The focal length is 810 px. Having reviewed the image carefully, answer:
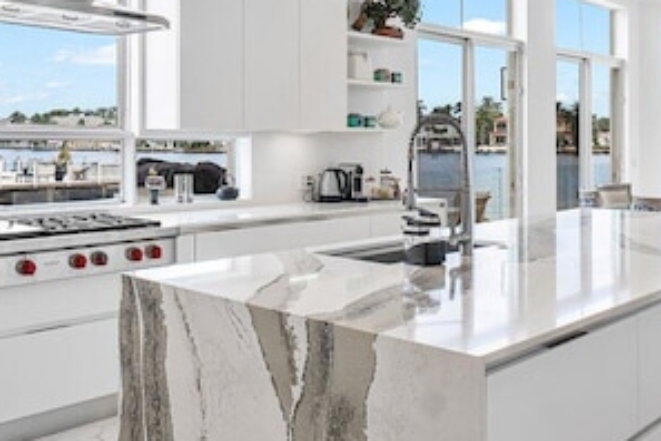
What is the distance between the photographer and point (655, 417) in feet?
7.41

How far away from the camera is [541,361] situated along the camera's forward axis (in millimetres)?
1767

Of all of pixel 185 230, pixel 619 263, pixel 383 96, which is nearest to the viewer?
pixel 619 263

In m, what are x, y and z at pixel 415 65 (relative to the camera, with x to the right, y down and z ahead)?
(0.67, -1.21, 6.21)

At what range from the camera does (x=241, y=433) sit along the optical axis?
2062mm

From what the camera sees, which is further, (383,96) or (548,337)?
(383,96)

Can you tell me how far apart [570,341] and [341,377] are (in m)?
0.54

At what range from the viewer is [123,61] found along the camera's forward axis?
4554 mm

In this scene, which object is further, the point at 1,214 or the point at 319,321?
the point at 1,214

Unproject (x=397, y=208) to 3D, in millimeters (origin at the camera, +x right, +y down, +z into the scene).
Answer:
(431, -83, 5144)

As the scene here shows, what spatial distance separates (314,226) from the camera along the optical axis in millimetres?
4642

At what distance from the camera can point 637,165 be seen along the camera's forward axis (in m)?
9.51

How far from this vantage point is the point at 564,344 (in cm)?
184

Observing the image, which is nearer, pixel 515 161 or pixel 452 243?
pixel 452 243

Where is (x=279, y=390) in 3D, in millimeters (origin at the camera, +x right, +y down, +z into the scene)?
(-116, 395, 1941)

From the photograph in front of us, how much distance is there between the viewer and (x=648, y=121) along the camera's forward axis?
9518 mm

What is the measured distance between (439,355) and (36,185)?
127 inches

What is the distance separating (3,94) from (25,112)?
0.14 meters

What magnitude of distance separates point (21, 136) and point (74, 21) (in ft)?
2.48

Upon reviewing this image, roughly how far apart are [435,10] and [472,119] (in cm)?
104

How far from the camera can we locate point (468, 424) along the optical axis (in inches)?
62.1

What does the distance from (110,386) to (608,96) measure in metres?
7.19

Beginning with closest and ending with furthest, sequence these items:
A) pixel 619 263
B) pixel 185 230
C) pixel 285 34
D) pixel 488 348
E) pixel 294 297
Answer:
1. pixel 488 348
2. pixel 294 297
3. pixel 619 263
4. pixel 185 230
5. pixel 285 34
